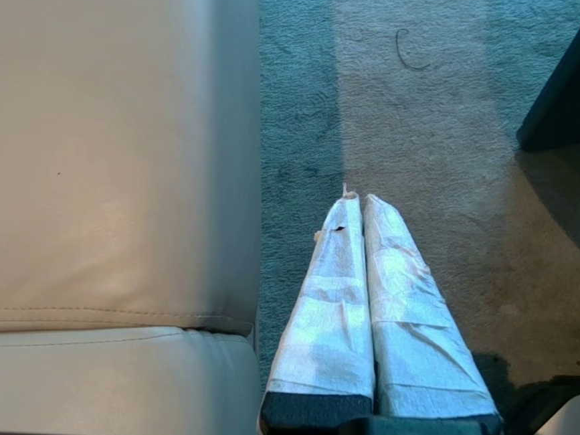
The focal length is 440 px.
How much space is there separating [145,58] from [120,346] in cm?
17.9

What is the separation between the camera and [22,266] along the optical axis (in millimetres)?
258

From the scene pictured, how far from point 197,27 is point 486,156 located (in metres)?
0.557

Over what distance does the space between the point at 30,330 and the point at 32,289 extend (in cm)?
2.3

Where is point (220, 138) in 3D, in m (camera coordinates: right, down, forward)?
(-0.048, -0.055, 0.308)

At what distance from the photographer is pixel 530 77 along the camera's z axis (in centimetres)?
73.6

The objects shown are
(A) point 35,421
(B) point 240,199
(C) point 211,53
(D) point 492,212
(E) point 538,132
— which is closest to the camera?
(A) point 35,421

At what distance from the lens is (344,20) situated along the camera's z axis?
808mm

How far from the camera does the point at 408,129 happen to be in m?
0.730

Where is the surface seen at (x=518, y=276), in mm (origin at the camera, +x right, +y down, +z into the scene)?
(353, 90, 641)

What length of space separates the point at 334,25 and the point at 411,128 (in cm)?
25.1

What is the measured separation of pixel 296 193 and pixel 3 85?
0.471 m

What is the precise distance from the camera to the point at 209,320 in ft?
0.904

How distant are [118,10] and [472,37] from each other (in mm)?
676

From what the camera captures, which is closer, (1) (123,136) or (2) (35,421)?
(2) (35,421)

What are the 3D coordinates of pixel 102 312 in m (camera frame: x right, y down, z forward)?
(-0.106, 0.054, 0.251)

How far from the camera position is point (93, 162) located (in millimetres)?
270

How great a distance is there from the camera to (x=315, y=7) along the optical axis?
822mm

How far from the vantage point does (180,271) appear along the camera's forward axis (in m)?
0.263

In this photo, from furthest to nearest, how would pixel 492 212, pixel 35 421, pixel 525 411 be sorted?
pixel 492 212 → pixel 525 411 → pixel 35 421

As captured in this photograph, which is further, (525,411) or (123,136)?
(525,411)

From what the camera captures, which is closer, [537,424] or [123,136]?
[123,136]

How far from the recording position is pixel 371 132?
2.412ft
